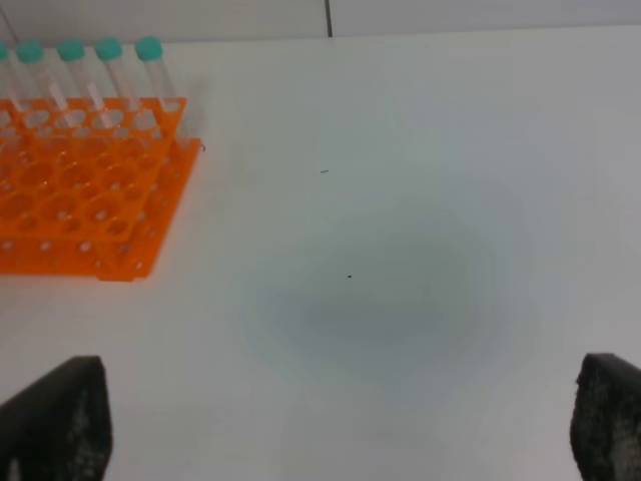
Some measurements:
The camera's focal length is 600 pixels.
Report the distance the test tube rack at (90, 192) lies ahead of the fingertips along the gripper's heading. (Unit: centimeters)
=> Roughly 36.6 centimeters
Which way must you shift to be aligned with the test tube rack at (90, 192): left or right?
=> Left
